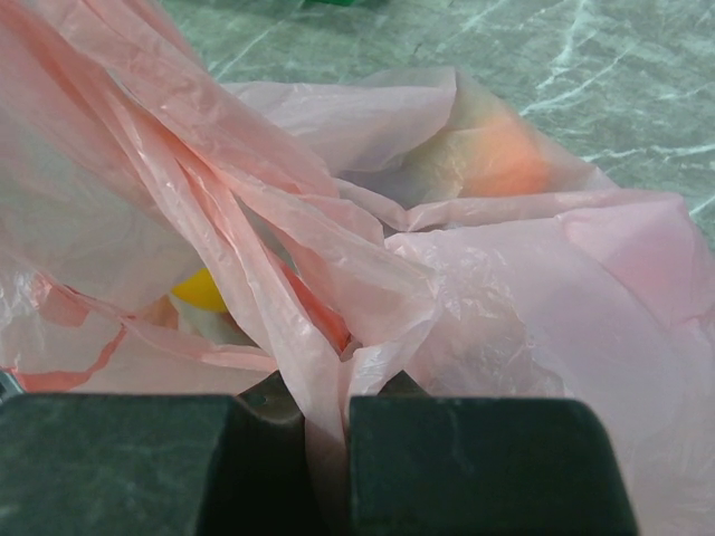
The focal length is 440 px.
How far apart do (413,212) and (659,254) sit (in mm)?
118

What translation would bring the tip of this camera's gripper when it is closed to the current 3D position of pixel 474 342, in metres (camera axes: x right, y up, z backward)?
(0.052, -0.014, -0.038)

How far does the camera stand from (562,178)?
9.24 inches

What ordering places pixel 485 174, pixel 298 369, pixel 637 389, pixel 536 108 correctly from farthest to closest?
pixel 536 108, pixel 485 174, pixel 637 389, pixel 298 369

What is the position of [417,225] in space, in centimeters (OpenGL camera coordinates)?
(2.7, 2.2, -23.5)

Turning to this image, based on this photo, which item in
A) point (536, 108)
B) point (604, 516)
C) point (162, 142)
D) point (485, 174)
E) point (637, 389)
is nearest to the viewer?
point (604, 516)

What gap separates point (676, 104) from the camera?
0.825 ft

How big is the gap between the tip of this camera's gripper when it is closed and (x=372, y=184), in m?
0.13

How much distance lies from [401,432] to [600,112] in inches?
11.37

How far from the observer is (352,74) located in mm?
318

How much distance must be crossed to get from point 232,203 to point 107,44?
48 millimetres

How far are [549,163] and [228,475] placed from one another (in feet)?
0.78

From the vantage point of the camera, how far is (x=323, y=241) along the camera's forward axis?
0.11 m

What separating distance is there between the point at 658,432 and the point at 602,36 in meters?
0.23

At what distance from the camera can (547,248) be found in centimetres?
20.1

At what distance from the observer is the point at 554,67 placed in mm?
276

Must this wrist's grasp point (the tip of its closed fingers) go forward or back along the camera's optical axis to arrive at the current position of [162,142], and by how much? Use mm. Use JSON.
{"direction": "back", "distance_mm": 36}

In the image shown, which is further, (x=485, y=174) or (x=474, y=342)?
(x=485, y=174)

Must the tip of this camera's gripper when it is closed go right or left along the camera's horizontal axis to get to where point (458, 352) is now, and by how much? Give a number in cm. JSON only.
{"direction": "right", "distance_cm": 4.5}

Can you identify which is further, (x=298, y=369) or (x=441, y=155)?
(x=441, y=155)

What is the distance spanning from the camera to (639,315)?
0.632ft

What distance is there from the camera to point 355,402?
36 millimetres

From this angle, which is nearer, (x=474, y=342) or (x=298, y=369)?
(x=298, y=369)

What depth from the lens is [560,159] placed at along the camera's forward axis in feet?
0.78

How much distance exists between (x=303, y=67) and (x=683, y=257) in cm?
27.6

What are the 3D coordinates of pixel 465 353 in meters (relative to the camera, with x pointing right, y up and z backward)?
(0.042, -0.037, -0.187)

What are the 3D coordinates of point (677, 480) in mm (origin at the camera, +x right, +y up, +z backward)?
(132, -91, -183)
